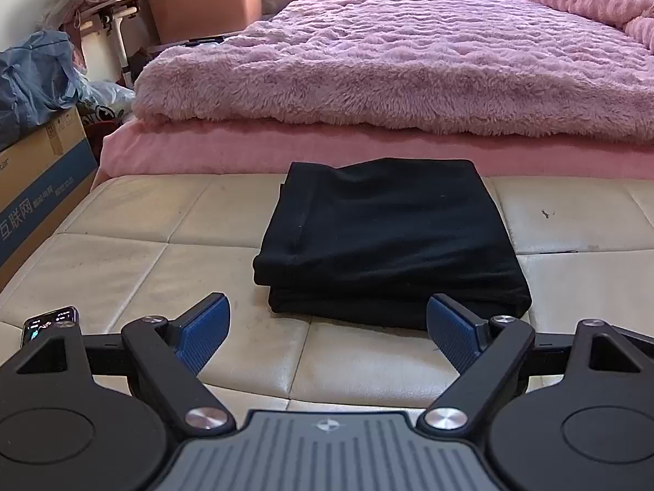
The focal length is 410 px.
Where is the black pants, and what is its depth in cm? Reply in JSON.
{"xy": [389, 240], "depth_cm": 38.5}
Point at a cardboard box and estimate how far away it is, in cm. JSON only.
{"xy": [9, 204], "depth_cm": 95.3}
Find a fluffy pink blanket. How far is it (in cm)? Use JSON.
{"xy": [435, 67], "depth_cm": 56.6}
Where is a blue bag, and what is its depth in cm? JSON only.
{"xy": [17, 89], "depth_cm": 93.1}
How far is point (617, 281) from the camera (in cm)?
33.7
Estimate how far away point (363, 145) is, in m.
0.588
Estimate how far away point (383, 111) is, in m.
0.578
